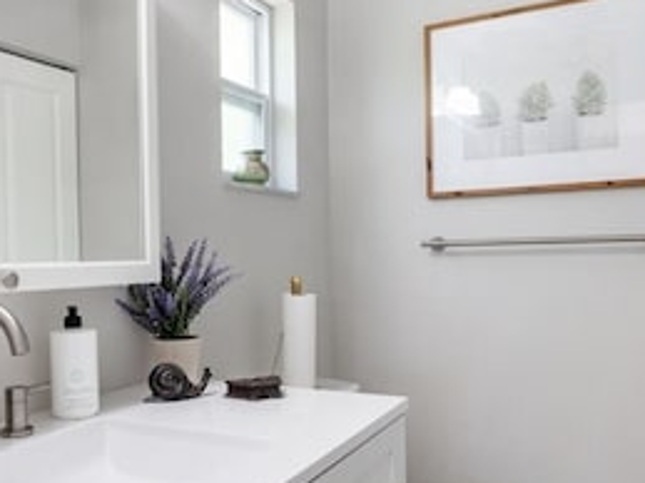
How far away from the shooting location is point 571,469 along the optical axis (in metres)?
2.25

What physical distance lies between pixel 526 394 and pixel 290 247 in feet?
2.95

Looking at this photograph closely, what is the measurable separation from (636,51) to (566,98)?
0.21 m

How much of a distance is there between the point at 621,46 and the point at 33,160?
1766mm

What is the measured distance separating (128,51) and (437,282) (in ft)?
4.49

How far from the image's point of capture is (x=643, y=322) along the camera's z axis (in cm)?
220

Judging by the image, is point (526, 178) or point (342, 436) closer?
point (342, 436)

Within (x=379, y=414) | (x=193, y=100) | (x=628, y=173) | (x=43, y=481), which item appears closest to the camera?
(x=43, y=481)

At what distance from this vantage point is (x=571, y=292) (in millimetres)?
2288

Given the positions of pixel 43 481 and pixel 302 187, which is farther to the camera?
pixel 302 187

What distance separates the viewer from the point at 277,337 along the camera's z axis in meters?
2.19

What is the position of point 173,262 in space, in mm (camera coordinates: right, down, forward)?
(-355, 53, 1605)

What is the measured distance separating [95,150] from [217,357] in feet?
2.34

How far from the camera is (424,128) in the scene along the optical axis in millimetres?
2509

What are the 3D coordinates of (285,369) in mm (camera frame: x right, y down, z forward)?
(-119, 389, 2060)

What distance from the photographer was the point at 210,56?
1903 millimetres

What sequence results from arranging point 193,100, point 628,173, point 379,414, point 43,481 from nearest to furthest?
point 43,481
point 379,414
point 193,100
point 628,173

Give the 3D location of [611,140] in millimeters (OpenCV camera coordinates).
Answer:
(831, -279, 2251)

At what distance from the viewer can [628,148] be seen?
2.23m

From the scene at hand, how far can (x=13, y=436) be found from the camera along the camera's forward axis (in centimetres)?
106

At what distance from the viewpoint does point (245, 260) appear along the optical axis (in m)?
2.04

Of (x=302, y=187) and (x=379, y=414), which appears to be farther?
(x=302, y=187)

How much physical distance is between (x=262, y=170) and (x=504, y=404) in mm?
1098
